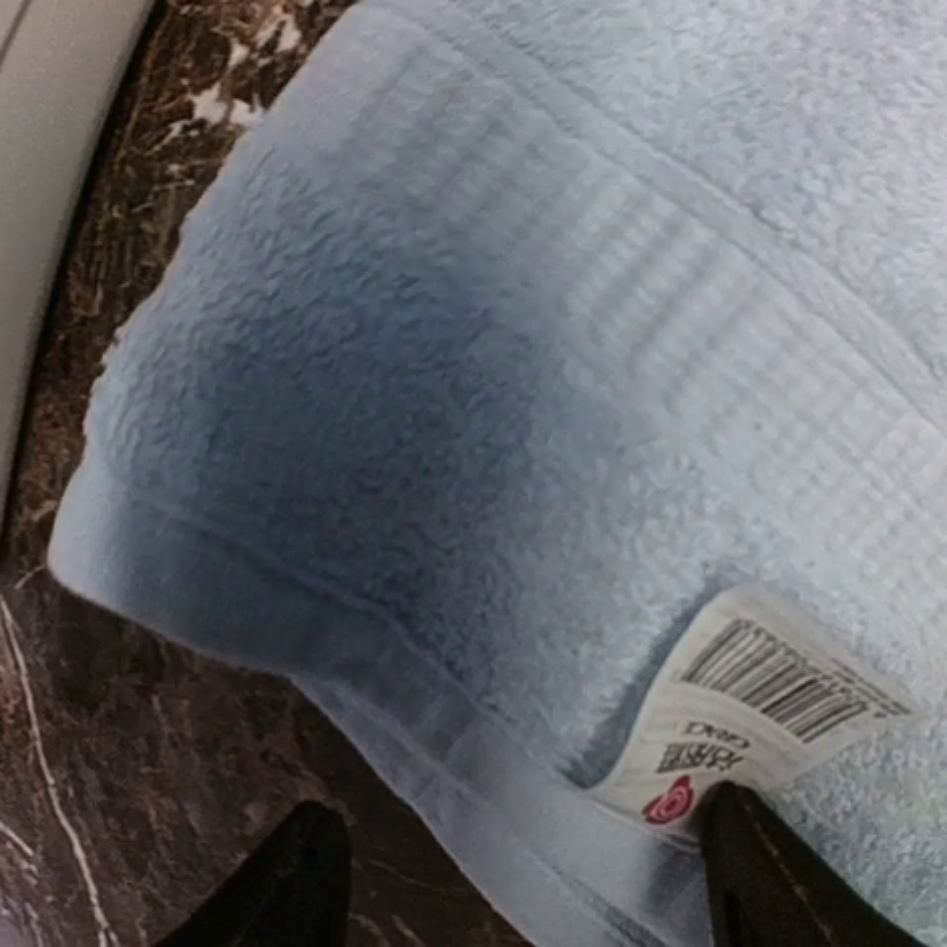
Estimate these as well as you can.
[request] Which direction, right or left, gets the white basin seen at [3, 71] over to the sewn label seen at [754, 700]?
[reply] Right
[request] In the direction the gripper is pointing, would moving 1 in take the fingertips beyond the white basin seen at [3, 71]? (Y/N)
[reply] N
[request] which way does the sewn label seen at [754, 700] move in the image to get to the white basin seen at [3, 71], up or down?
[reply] Up
